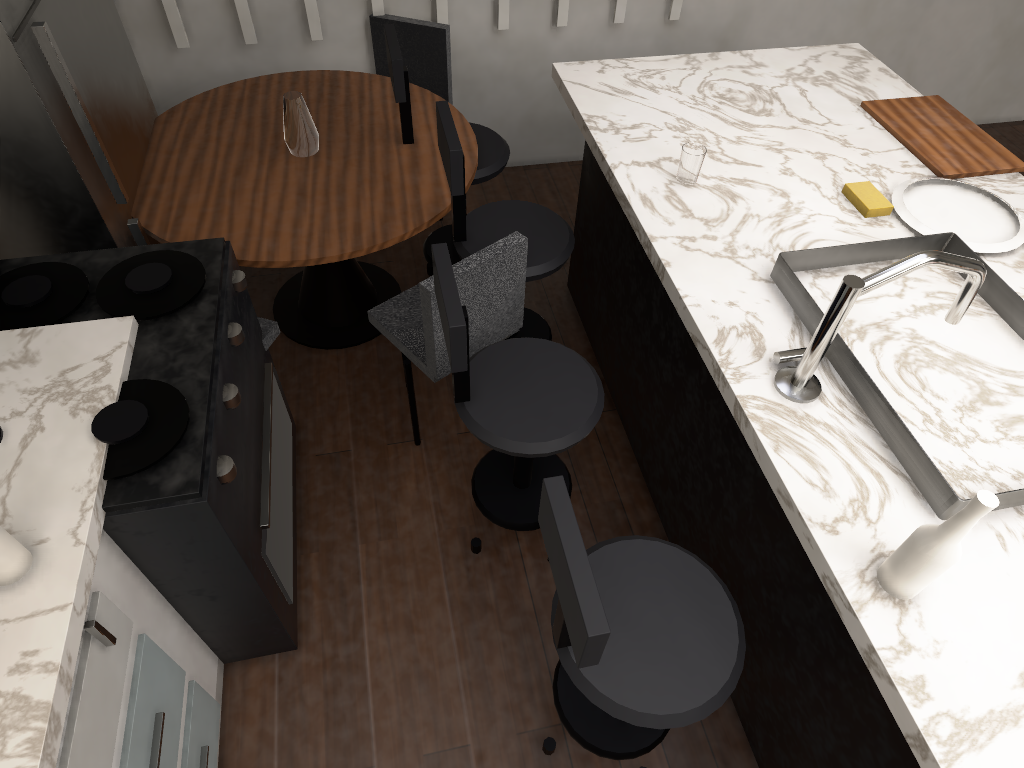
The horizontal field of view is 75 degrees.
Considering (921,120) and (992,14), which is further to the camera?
(992,14)

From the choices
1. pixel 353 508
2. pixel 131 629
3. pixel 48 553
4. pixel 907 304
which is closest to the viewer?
pixel 48 553

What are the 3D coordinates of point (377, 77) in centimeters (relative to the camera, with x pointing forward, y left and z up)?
(277.2, 55.5, 126.6)

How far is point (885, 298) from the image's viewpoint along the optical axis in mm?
1670

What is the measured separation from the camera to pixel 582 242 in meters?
2.760

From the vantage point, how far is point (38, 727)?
1.027 meters

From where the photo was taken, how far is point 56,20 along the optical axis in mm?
1788

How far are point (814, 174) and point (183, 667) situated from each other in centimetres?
220.8

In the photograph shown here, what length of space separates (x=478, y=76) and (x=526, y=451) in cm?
236.5

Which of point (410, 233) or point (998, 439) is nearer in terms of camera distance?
point (998, 439)

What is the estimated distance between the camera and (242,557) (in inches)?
60.76

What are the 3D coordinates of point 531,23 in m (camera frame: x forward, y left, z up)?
(3.164, -0.092, 1.699)

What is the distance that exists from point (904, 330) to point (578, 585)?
43.75 inches

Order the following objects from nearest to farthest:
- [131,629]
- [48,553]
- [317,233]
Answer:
1. [48,553]
2. [131,629]
3. [317,233]

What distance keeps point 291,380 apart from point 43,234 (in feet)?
3.221

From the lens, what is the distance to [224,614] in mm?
1729

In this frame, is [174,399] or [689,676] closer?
[689,676]

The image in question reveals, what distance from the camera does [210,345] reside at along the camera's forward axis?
62.61 inches

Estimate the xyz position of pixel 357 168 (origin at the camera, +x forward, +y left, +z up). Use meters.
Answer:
(2.334, 0.537, 0.749)

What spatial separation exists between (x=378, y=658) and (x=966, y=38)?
4349mm

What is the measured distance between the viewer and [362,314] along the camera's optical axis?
2.871m

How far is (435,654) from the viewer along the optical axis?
2.003m

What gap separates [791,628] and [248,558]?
1.285m
